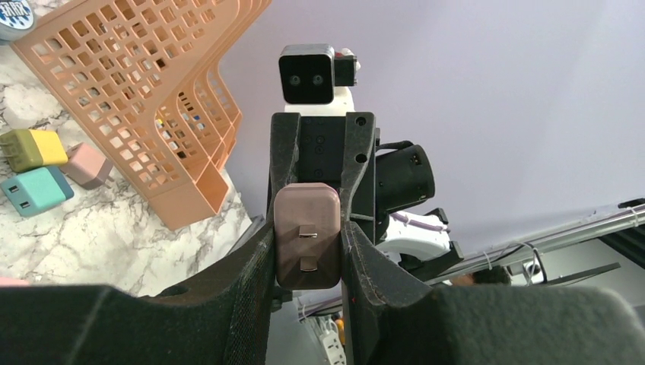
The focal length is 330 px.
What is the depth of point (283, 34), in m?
0.746
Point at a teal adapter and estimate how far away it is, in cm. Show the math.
Location: (36, 189)
Endpoints: (28, 172), (47, 210)
Size in the image = sqrt((47 - 28)**2 + (210 - 172)**2) = 42 px
Physical size ~ 4.2 cm
Depth = focal length * physical size / size in the image = 330 * 4.2 / 42 = 33.0 cm
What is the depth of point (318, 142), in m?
0.249
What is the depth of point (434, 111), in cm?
76.0
